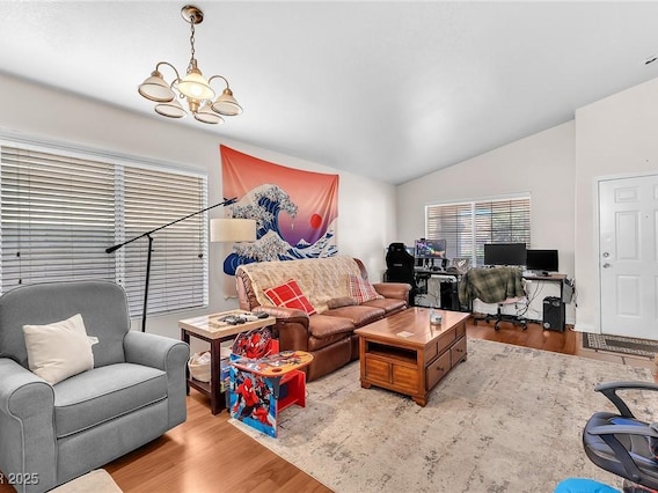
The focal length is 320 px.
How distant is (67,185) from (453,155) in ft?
16.0

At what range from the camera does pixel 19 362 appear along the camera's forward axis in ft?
6.35

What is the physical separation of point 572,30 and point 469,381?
9.81 feet

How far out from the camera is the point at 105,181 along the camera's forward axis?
2.78 m

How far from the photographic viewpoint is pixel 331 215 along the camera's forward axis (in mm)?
4878

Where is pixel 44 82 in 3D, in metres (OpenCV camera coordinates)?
(-2.01, -1.17, 2.40)

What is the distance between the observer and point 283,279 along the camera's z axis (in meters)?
3.60

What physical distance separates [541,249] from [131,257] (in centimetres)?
519

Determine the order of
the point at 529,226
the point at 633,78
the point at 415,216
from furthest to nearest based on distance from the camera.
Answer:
the point at 415,216 > the point at 529,226 > the point at 633,78

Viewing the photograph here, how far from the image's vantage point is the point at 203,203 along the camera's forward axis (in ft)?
11.1

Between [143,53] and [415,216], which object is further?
[415,216]

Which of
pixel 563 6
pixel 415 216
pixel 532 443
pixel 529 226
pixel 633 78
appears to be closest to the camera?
pixel 532 443

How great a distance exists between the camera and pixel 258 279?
335cm

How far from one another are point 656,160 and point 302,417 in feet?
15.6

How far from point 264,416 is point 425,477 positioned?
1.02 m

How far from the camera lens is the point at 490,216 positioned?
17.0ft

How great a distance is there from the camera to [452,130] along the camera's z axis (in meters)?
4.12

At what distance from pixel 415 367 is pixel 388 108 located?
2.55 meters

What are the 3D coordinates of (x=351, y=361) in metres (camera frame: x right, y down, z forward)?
(0.24, 1.17, 3.27)

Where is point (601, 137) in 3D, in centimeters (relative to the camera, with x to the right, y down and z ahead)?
(346, -139, 392)

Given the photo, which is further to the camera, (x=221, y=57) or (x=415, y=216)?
(x=415, y=216)

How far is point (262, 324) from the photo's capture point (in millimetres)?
2647

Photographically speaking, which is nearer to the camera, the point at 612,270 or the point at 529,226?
the point at 612,270
